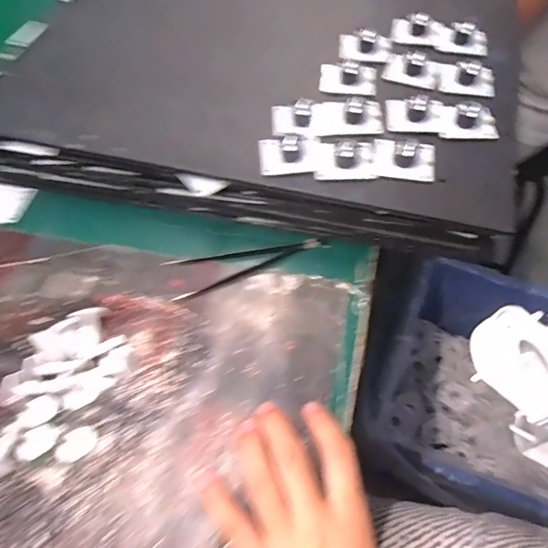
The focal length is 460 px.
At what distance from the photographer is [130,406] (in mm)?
327

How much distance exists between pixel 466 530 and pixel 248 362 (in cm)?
28.8

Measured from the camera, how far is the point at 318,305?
1.187 feet

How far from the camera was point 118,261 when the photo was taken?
400mm

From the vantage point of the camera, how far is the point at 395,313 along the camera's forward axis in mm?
865

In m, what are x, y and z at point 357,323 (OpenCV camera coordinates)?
(0.065, 0.039, 0.352)

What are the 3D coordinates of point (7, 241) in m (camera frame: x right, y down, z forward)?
(-0.234, -0.028, 0.414)

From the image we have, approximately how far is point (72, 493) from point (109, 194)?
26.3cm

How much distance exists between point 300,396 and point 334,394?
2.5cm

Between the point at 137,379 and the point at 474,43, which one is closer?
the point at 137,379

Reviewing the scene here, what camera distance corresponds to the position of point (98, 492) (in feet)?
0.980

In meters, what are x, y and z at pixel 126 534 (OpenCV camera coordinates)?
(-0.092, 0.165, 0.286)

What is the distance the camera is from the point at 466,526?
1.415 feet

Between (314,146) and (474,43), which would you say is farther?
(474,43)

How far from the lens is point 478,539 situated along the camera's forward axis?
0.415 m

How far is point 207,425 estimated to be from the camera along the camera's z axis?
0.319m

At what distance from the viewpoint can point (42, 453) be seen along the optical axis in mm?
313

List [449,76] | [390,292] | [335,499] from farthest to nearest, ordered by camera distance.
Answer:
[390,292], [449,76], [335,499]

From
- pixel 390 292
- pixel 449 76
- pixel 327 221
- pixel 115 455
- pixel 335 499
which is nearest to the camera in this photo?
pixel 335 499

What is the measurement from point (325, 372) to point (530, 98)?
65.0cm

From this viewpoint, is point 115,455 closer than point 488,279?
Yes

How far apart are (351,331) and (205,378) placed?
116 mm

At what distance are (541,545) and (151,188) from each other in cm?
48.7
